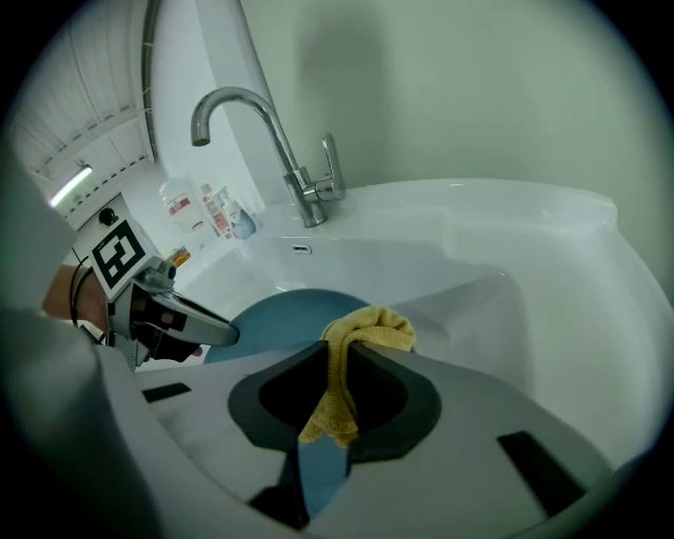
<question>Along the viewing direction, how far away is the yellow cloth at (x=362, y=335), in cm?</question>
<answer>10.2 cm.</answer>
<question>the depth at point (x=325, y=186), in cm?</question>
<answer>23.2 cm.</answer>
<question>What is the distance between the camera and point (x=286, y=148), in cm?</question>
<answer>22.0 cm.</answer>
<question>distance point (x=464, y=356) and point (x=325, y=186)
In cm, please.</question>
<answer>29.5 cm.</answer>
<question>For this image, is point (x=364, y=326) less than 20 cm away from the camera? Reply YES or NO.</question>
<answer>YES.</answer>
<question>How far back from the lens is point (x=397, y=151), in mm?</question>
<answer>293 mm.</answer>
